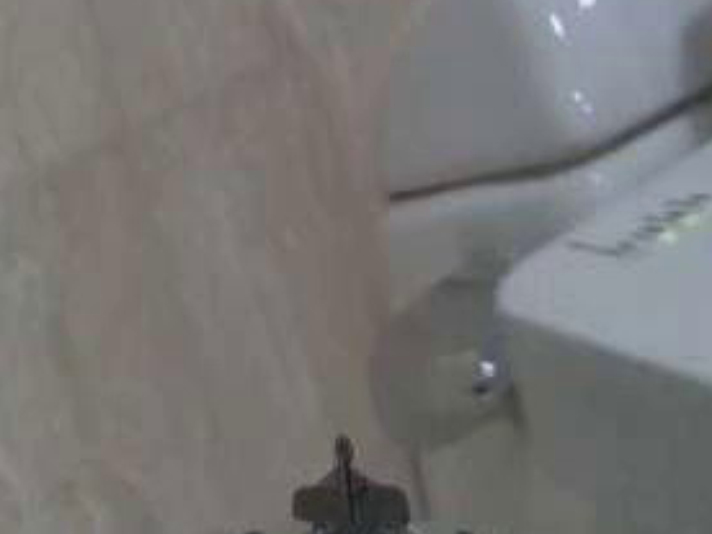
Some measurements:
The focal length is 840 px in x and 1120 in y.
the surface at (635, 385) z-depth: 17 centimetres
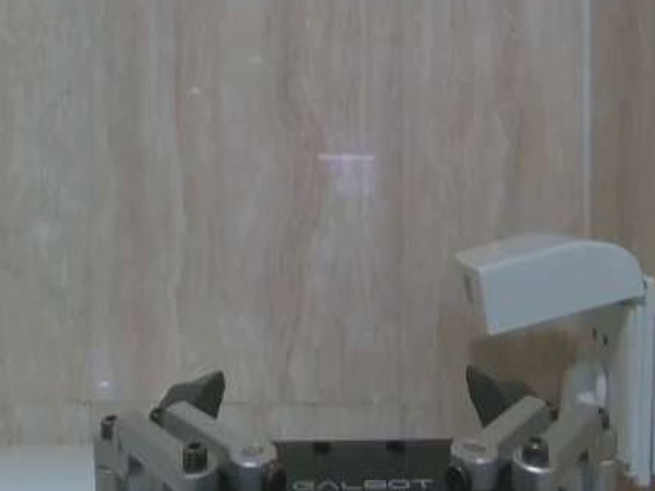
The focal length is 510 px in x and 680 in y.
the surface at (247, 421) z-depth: 46 centimetres
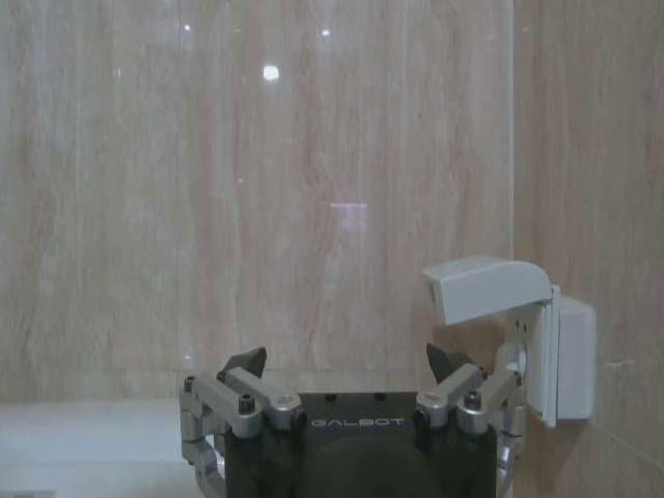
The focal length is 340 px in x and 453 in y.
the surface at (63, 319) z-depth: 45 centimetres
